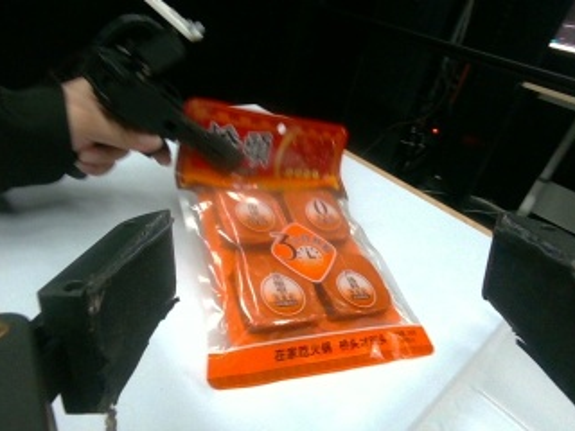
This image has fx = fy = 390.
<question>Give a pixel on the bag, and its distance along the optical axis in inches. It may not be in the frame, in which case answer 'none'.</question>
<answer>(297, 270), 12.5 inches</answer>
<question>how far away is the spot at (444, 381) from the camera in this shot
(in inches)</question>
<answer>11.5 inches</answer>
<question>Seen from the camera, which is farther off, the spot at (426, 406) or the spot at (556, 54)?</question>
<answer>the spot at (556, 54)</answer>
